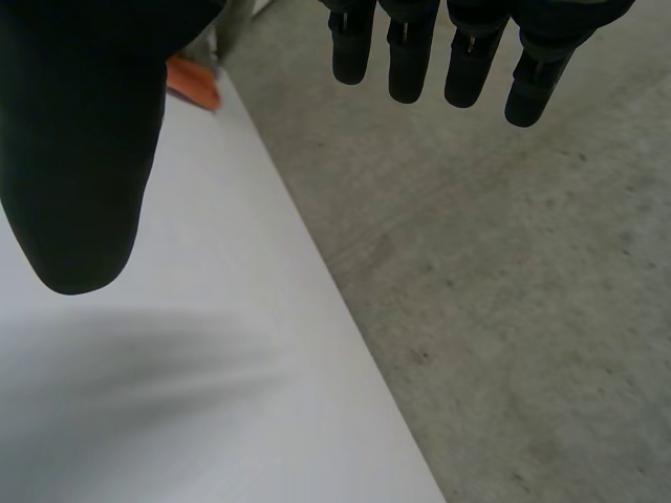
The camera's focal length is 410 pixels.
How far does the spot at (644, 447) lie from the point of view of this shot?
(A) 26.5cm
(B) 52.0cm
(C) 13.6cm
B
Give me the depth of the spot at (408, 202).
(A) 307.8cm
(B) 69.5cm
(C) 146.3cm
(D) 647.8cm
B
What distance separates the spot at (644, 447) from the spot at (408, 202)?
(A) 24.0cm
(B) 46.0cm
B
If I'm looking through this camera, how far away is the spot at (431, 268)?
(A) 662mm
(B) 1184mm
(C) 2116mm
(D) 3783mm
A
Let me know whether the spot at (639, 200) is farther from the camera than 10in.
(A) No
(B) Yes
B
